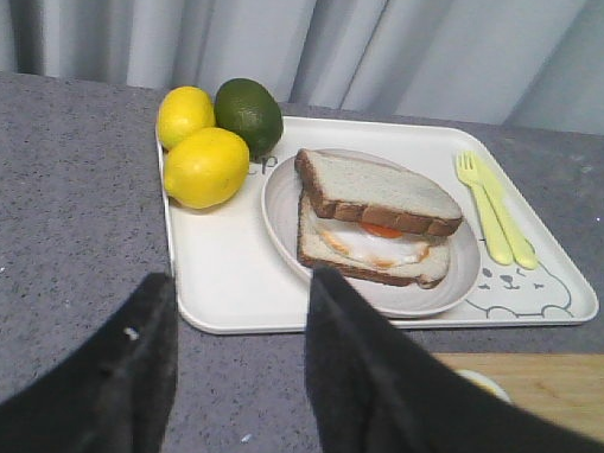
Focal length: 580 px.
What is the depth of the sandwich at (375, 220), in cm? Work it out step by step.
Real size ≈ 12.7 cm
Opposite edges: (299, 205), (449, 235)
Size in the image = √((449 - 299)² + (235 - 205)²) = 153 px
Distance from the camera = focal length × real size / size in the image = 580 × 12.7 / 153 = 48.1 cm
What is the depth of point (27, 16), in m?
0.603
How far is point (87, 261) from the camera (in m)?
0.446
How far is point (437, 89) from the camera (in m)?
0.739
